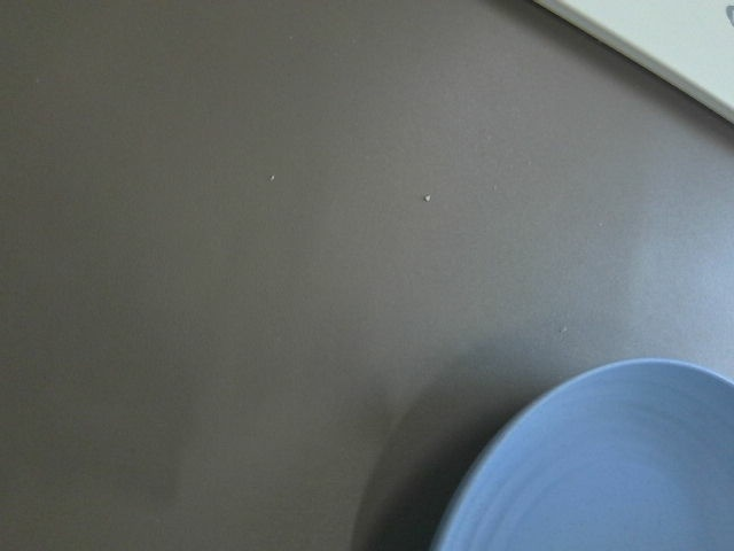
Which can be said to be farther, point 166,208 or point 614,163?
point 614,163

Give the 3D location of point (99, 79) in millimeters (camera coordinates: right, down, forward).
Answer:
(-95, -70, 188)

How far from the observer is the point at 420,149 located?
0.756ft

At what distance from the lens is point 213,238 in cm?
19.4

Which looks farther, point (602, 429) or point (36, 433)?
point (602, 429)

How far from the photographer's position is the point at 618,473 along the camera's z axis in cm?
23.7

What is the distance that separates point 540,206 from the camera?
249mm

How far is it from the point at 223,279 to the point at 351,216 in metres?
0.056

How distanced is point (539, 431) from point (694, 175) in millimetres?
176

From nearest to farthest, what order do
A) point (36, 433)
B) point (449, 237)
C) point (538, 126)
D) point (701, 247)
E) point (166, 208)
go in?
point (36, 433) → point (166, 208) → point (449, 237) → point (538, 126) → point (701, 247)

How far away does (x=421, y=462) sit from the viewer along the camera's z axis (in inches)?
8.21

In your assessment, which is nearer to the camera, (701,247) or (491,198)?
(491,198)

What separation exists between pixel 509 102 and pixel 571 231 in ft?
0.221

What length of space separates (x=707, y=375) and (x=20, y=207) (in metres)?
0.275

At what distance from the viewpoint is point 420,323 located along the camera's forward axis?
0.715 feet

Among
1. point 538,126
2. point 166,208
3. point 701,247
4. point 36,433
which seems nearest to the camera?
point 36,433

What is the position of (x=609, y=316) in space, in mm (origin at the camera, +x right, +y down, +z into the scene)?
(115, 18, 253)

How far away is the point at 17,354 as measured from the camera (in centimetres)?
16.7

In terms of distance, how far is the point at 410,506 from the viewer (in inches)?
8.05

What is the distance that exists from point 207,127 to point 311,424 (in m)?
0.116

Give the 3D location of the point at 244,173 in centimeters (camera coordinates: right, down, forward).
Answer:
(-4.6, -3.9, 20.1)

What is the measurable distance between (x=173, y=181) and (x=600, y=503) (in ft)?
0.722

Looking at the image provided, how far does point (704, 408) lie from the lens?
24.0 cm
